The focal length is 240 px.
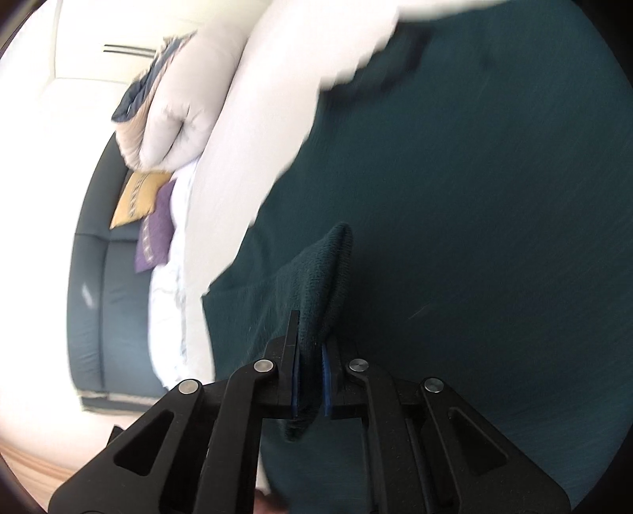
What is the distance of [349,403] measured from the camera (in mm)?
67

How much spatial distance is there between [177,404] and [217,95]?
85.4 centimetres

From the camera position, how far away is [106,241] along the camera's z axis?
1.232 metres

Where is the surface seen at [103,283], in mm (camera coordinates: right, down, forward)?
(-1335, 175, 1161)

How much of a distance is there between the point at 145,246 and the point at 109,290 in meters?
0.470

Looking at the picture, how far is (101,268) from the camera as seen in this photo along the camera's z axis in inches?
46.30

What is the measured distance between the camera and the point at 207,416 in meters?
0.063

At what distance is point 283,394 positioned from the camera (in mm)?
73

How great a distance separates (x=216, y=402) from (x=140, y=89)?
3.434 ft

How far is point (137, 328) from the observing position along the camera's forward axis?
1.192 metres

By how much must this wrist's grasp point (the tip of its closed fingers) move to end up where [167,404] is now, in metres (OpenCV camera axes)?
(-0.046, 0.011, -0.072)

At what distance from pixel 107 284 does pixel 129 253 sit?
0.866 ft

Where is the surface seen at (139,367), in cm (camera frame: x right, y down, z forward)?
(-107.6, 70.5, 114.5)

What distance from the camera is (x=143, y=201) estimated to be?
3.693 feet

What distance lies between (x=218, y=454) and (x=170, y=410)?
0.99 inches

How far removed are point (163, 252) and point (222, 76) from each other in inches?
34.32

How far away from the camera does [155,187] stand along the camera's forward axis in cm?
113.5

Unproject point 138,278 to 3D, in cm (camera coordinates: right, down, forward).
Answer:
(-108.7, 13.8, 127.2)

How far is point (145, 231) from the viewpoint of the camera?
112.3cm

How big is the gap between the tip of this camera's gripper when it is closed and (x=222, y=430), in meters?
0.083
